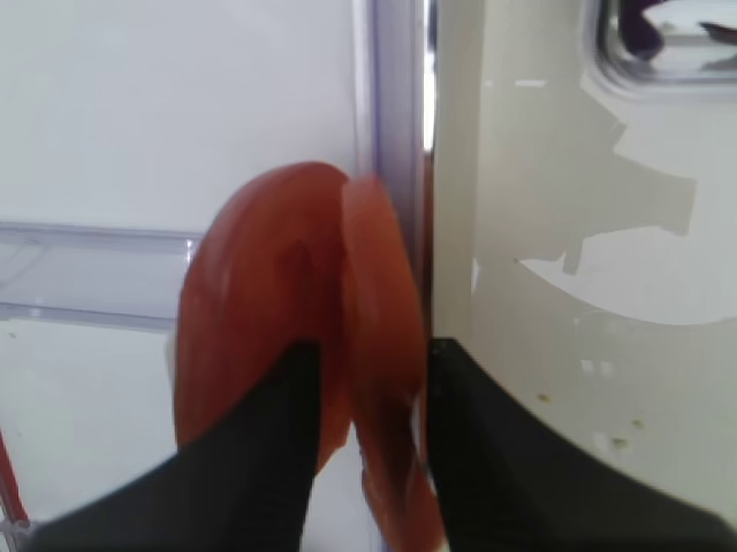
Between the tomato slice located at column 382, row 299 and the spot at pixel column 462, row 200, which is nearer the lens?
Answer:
The nearer one is the tomato slice located at column 382, row 299.
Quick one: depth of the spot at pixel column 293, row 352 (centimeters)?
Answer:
Close to 10.8 centimeters.
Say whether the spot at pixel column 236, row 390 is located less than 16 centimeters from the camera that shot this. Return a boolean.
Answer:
true
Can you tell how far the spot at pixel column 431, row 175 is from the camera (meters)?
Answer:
The depth is 0.150 meters.
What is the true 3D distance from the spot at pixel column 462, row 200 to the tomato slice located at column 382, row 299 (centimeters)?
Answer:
It's about 5.8 centimeters.
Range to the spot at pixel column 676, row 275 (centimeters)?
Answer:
Somewhere near 14.3 centimeters.
